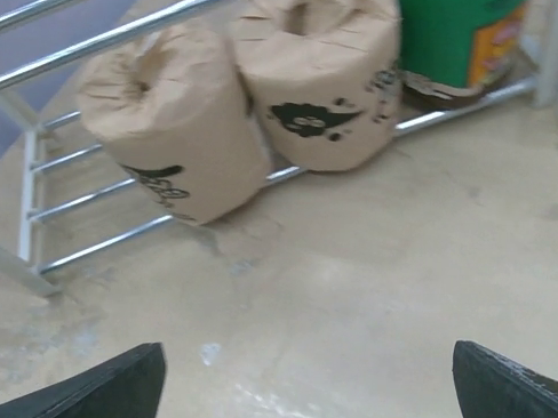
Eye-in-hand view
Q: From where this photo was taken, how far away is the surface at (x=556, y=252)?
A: It's about 33.2 cm away.
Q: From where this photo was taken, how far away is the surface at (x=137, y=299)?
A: It's about 40.6 cm away.
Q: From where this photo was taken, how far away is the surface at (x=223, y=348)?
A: It's about 36.4 cm away.
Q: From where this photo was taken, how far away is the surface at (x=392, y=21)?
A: It's about 29.7 cm away.
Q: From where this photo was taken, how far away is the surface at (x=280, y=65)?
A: It's about 30.8 cm away.
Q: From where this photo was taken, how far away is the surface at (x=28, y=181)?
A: It's about 46.9 cm away.
